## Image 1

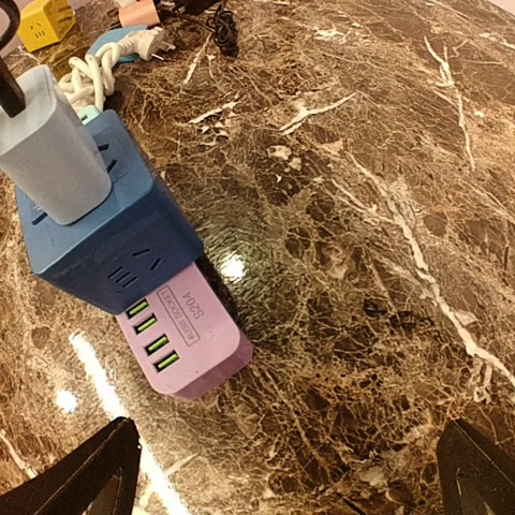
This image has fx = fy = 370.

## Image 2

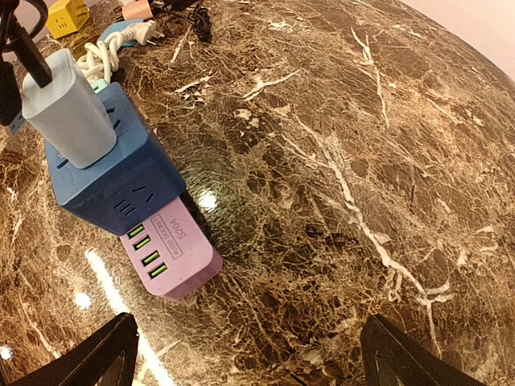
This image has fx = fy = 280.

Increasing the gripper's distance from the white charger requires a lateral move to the right.
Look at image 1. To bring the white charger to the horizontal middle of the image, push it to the right.
